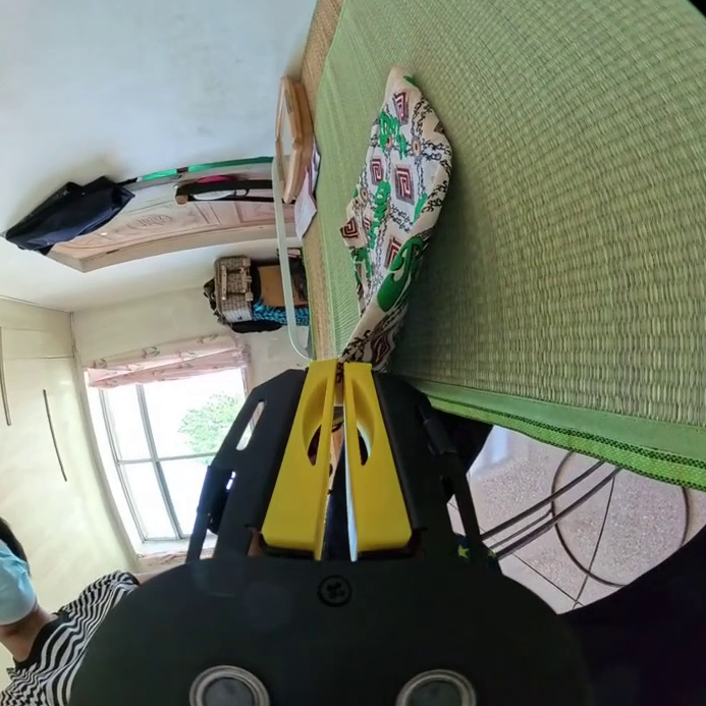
Between point (263, 360) and point (218, 204), the object deeper in the scene is point (263, 360).
Point (97, 276) sits 7.0 feet from the camera.
The depth of point (112, 271) is 7.0 feet.
